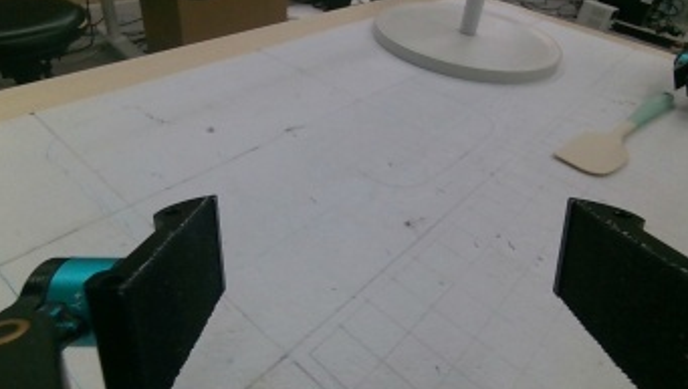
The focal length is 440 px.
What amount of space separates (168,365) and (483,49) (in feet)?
1.538

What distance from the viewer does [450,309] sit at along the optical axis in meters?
0.209

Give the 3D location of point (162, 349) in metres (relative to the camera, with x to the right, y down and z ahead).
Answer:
(-0.031, 0.027, 0.074)

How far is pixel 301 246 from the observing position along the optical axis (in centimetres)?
23.1

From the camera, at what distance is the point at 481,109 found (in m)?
0.383

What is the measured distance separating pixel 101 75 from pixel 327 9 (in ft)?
7.399

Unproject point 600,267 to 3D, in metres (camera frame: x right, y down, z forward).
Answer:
(0.052, 0.015, 0.088)

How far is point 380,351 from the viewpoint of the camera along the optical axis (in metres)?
0.187

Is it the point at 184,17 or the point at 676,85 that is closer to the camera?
the point at 676,85

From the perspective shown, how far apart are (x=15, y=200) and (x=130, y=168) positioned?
6.0cm

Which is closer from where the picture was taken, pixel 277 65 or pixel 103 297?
pixel 103 297

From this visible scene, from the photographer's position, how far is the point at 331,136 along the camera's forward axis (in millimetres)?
321

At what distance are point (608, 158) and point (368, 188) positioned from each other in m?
0.203

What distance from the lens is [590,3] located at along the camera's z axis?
9.348 ft

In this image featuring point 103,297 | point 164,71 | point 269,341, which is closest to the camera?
point 103,297

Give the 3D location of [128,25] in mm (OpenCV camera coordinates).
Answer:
(-1002, -787, 2038)

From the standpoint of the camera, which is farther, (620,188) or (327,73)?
(327,73)

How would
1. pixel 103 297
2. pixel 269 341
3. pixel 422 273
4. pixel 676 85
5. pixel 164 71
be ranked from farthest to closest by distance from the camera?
pixel 676 85
pixel 164 71
pixel 422 273
pixel 269 341
pixel 103 297

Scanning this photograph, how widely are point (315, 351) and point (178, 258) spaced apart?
0.118 meters

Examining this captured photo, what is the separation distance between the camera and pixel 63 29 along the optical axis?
3.121 feet

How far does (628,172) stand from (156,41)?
5.912 feet

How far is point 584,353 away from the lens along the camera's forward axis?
0.197 m

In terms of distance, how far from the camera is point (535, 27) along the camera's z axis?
1.972 ft
